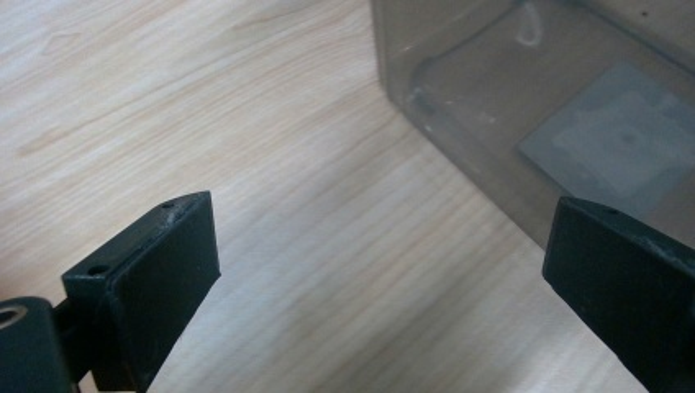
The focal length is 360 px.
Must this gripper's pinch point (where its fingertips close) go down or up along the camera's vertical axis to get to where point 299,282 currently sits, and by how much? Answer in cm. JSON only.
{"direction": "down", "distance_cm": 2.5}

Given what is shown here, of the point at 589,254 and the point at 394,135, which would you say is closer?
the point at 589,254

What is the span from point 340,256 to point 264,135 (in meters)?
0.066

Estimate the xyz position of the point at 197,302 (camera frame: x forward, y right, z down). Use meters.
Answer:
(0.080, -0.034, 0.024)

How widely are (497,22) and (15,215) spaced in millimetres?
241

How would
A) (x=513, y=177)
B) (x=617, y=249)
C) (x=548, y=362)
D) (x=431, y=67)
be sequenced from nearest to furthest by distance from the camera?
(x=617, y=249), (x=548, y=362), (x=513, y=177), (x=431, y=67)

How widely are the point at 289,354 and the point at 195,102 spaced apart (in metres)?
0.123

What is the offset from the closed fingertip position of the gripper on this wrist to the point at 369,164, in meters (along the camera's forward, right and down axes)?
(0.038, 0.000, -0.021)

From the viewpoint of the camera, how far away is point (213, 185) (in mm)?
151

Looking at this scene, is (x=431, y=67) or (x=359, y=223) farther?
(x=431, y=67)

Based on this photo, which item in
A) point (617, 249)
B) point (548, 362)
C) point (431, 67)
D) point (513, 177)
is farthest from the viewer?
point (431, 67)

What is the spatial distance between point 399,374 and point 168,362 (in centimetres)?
8.1

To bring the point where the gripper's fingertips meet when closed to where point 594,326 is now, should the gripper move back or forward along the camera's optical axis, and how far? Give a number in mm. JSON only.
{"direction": "back", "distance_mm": 37}

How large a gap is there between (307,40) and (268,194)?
87mm

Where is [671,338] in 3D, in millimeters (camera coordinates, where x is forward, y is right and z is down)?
(62, 56, 25)

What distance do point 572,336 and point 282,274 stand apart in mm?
104

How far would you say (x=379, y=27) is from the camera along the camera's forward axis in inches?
7.20

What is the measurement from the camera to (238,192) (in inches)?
5.89

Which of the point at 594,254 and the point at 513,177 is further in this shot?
the point at 513,177

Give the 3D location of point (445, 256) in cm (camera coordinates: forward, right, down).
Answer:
(13.4, 3.7, 2.2)

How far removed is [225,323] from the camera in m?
0.129

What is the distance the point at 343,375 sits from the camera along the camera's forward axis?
120 millimetres

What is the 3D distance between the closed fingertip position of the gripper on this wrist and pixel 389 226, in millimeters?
27

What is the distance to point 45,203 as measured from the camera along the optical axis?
0.501 feet

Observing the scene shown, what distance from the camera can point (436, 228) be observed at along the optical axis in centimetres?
13.8

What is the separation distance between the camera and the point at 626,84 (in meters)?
0.160

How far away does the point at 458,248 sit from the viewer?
13.5 centimetres
